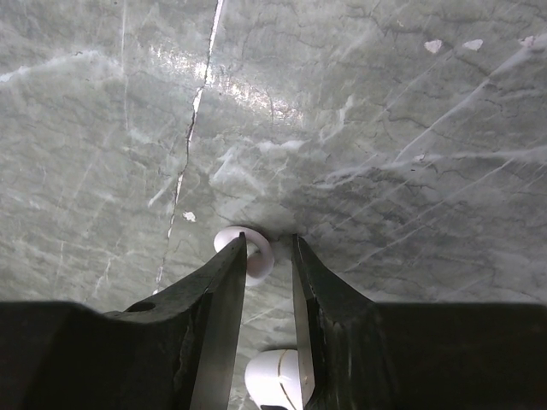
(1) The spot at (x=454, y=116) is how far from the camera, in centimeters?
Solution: 10.7 centimeters or so.
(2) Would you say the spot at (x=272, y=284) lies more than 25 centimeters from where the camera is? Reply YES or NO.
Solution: NO
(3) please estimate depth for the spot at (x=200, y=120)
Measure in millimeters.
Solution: The depth is 136 millimeters.
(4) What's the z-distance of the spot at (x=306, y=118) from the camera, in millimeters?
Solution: The spot at (x=306, y=118) sits about 122 millimeters away.
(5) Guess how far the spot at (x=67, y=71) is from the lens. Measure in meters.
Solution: Around 0.144 meters.
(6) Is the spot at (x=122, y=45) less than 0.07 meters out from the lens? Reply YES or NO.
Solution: NO
